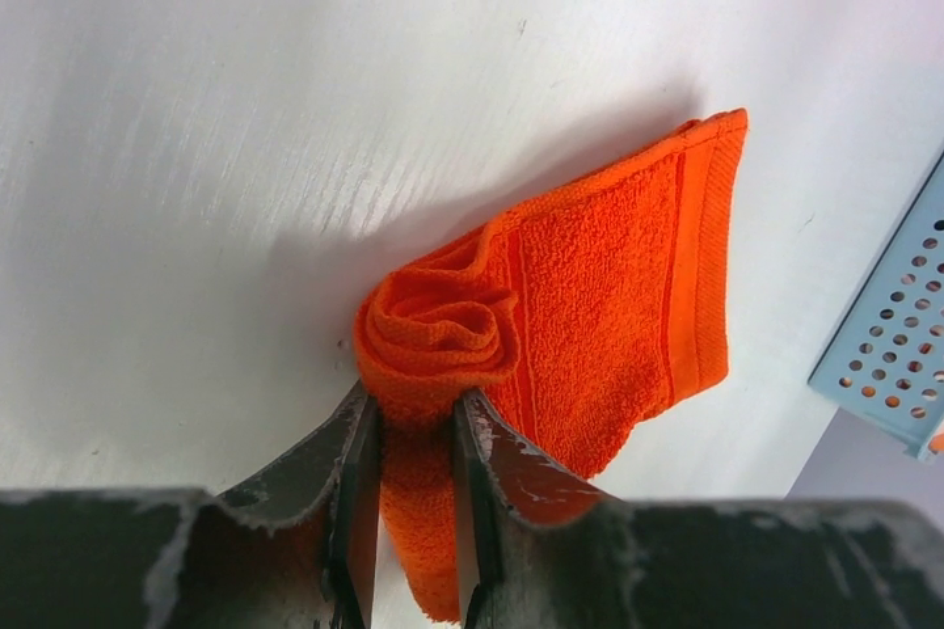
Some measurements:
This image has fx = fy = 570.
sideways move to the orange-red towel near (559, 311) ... Right by 4 cm.
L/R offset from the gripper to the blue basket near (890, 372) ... Right by 35 cm.
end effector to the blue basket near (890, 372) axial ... 15 cm.
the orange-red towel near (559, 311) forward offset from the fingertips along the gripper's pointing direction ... 3 cm.
